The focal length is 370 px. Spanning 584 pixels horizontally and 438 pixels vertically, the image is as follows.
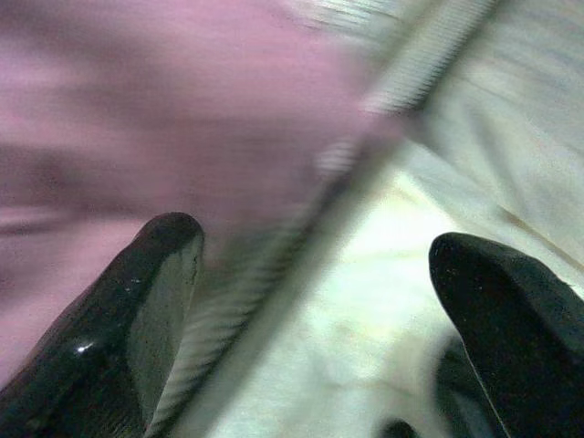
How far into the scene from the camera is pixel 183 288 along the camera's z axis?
0.087 meters

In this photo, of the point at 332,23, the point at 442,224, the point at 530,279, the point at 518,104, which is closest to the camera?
the point at 530,279

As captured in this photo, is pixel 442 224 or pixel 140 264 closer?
pixel 140 264

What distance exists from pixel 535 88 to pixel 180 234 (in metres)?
1.080

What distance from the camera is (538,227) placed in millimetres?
756

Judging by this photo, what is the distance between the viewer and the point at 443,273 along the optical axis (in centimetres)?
9.6

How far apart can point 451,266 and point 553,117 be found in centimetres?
101.5

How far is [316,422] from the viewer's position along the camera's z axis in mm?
551

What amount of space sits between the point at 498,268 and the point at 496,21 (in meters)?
1.187

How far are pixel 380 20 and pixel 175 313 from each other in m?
0.198

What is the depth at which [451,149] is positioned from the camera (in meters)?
0.801

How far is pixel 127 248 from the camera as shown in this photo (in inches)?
3.04

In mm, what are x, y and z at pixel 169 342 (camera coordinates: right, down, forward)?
(-27, 27, 79)

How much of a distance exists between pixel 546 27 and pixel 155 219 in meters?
1.308

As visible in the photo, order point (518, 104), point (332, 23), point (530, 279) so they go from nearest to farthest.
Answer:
point (530, 279) < point (332, 23) < point (518, 104)

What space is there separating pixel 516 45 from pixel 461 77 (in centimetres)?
23.9

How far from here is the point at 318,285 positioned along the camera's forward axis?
64.0 centimetres

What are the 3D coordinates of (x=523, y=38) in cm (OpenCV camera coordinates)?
(61.7, -48.0, 98.4)

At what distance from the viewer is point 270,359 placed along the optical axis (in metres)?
0.575

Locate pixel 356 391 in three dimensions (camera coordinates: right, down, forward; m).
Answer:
(0.099, 0.273, 0.578)

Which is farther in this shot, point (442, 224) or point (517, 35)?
point (517, 35)

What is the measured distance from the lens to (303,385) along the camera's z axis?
569 mm
